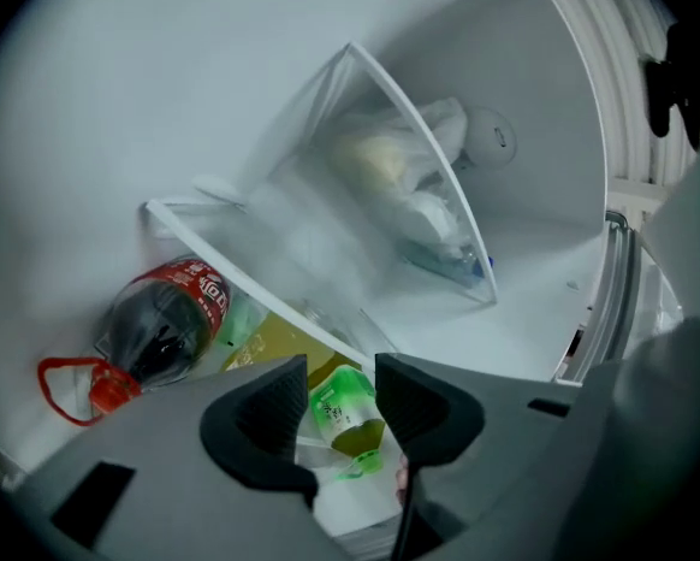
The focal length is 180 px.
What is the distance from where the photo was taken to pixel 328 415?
0.805ft

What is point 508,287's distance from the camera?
0.274 meters

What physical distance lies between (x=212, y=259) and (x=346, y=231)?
35.2 cm

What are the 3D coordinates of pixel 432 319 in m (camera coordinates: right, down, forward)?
(0.168, 0.081, 0.352)

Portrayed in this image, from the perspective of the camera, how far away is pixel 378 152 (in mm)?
233

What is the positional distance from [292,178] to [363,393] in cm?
43.4

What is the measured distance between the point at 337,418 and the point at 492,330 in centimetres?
28.4

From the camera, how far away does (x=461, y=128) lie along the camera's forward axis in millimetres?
216

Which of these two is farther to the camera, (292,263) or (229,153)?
(292,263)

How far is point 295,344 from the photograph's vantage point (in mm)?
199

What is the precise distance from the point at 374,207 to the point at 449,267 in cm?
20.5

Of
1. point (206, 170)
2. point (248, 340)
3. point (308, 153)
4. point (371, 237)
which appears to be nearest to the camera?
point (206, 170)

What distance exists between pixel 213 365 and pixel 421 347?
35.0 cm

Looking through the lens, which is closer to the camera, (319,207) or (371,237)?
(319,207)

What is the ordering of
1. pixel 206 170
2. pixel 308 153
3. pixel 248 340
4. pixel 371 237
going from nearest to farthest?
pixel 206 170 < pixel 248 340 < pixel 308 153 < pixel 371 237

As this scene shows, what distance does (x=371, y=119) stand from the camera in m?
0.255

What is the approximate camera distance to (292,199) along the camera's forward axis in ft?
1.183

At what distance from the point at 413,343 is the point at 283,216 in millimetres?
381

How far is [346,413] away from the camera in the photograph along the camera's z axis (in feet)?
0.774

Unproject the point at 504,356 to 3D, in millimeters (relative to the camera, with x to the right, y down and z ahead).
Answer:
(239, 121, 224)

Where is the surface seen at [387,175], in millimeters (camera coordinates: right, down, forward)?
(60, -162, 253)

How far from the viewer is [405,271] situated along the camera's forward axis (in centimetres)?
48.5
